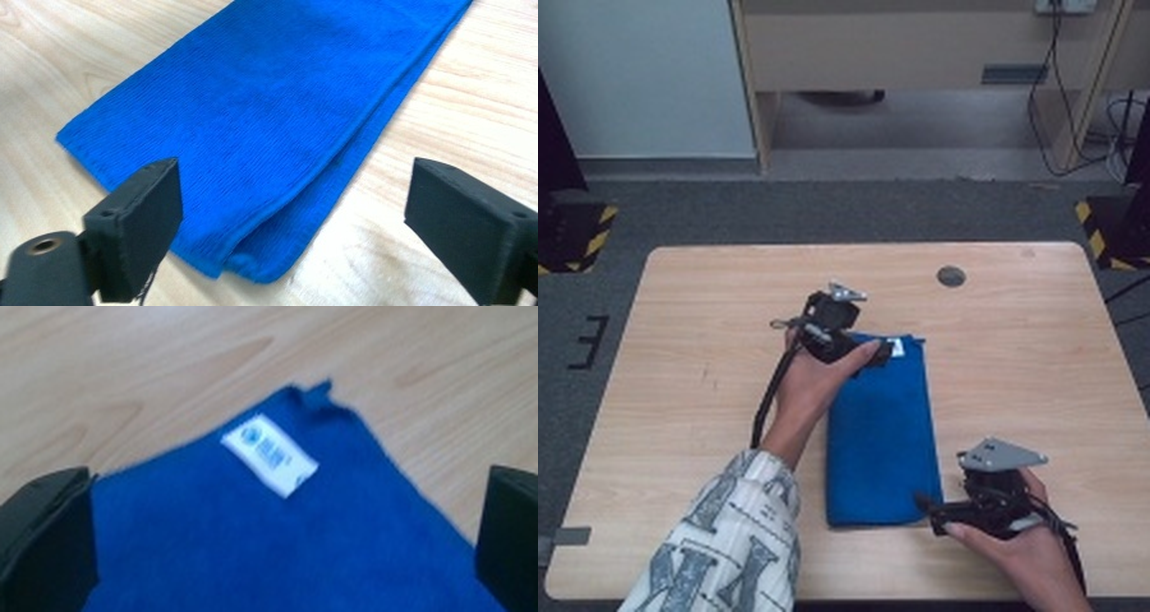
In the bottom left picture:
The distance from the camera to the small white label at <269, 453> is 0.202 m.
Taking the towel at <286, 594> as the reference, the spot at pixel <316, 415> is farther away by 0.034 m.
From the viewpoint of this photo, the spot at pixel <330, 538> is 0.193 m away.
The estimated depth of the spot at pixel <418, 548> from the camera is 0.198 m.
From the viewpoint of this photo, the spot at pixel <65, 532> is 0.082 m away.
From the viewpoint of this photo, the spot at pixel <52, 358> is 0.216 m away.
